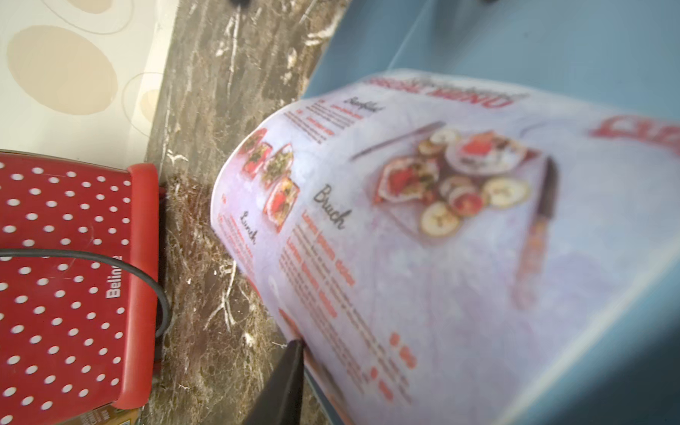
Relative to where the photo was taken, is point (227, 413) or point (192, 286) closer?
point (227, 413)

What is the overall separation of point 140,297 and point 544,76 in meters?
0.40

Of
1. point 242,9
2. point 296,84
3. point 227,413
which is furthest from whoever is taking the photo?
point 242,9

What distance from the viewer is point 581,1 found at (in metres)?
0.10

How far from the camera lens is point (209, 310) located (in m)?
0.26

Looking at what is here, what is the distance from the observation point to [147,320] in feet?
0.98

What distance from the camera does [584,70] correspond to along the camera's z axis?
0.10 metres

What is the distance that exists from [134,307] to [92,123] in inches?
11.56

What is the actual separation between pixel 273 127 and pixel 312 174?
4.1cm

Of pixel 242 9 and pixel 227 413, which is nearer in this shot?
pixel 227 413

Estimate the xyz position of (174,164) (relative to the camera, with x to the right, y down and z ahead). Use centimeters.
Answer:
(-22.0, -6.0, 34.0)

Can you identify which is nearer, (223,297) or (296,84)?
(296,84)

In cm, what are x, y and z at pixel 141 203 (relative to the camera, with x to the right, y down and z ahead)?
(-24.4, -1.0, 31.6)

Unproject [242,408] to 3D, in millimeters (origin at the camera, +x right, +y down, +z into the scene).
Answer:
(-81, 152, 214)

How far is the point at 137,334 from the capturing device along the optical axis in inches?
11.48

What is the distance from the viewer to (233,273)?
9.36 inches

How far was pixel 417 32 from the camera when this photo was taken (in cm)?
14.1

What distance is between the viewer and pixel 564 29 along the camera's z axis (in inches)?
3.98

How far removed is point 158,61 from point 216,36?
7.98 inches

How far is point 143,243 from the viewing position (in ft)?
1.01

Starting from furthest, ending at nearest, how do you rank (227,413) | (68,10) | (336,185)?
(68,10) → (227,413) → (336,185)

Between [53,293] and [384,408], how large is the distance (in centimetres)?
34.3

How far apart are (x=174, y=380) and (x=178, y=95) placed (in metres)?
0.34
